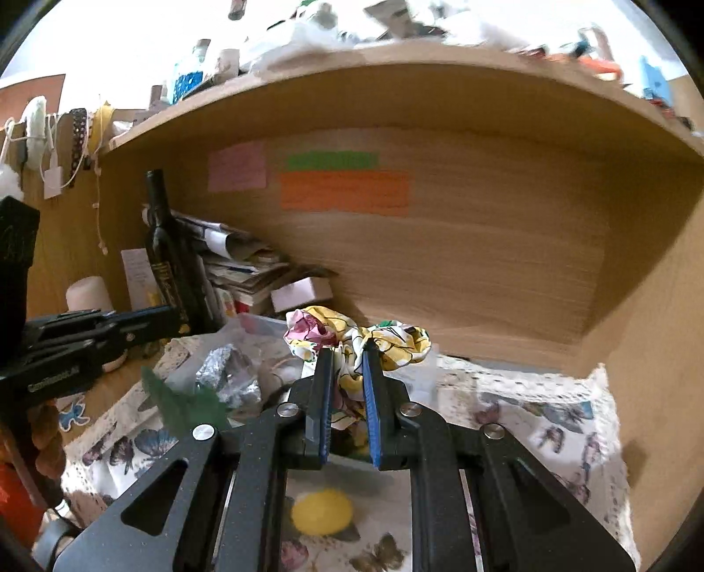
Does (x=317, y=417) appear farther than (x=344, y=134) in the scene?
No

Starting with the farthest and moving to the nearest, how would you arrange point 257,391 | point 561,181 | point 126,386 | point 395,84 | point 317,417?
point 126,386, point 561,181, point 257,391, point 395,84, point 317,417

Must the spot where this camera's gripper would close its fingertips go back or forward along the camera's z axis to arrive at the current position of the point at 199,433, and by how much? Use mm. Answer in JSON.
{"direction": "back", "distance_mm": 65}

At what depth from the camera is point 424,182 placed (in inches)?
13.29

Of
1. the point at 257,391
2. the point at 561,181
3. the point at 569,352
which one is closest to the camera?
the point at 257,391

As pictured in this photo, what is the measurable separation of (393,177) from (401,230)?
0.077 meters

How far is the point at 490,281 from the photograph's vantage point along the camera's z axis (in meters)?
0.353

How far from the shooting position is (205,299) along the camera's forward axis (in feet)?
1.248

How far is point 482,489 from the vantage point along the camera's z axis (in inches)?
1.99

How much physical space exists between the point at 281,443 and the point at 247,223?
1.505ft

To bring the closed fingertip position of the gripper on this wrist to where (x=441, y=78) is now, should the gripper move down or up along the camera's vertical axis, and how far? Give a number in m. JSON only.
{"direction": "up", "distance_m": 0.186}

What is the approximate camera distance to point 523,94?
12.6 cm

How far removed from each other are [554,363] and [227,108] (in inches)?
22.48

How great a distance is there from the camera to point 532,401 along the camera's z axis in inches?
10.51

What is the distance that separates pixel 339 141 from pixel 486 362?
15.89 inches

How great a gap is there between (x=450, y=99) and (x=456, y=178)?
15.1cm

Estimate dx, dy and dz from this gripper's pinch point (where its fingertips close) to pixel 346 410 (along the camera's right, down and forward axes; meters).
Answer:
(-0.001, 0.020, -0.008)

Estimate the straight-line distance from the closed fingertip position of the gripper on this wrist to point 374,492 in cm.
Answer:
16.3

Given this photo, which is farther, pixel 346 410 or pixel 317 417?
pixel 346 410

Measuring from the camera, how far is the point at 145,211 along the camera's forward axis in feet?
1.220

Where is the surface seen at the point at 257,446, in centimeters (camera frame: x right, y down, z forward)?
(-2.4, 4.2, 6.3)

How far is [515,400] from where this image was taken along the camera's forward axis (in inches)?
10.68

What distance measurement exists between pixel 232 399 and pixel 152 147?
40.7 centimetres

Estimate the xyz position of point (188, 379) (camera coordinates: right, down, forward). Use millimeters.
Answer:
(-160, 89, 235)

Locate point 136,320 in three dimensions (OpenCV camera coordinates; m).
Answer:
(-0.127, 0.017, 0.129)

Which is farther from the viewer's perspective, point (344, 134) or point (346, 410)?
point (344, 134)

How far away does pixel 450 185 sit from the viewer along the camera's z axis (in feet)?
1.066
